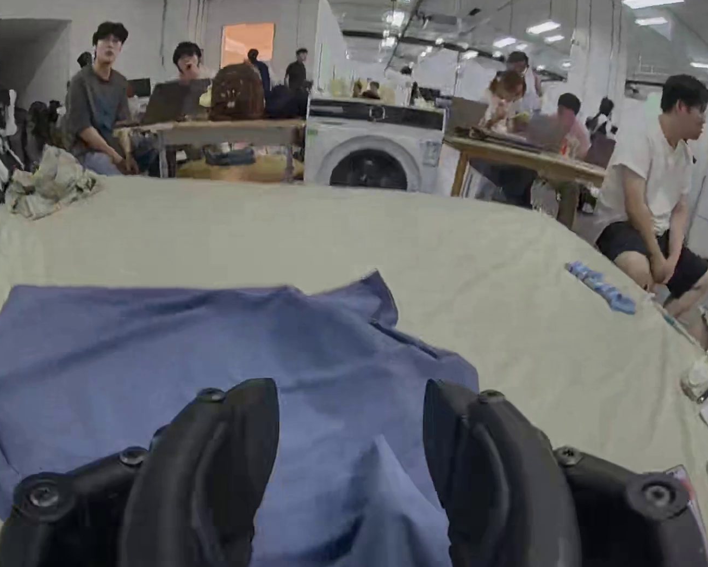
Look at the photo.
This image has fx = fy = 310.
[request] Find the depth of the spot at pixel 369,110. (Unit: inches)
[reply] Approximately 44.3 in
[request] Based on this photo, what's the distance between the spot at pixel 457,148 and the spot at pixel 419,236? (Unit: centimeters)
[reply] Approximately 79.5 cm
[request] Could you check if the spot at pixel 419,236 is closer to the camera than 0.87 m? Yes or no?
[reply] Yes
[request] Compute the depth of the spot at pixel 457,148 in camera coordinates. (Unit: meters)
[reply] Approximately 1.202 m
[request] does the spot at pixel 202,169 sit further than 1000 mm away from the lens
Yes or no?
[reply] Yes
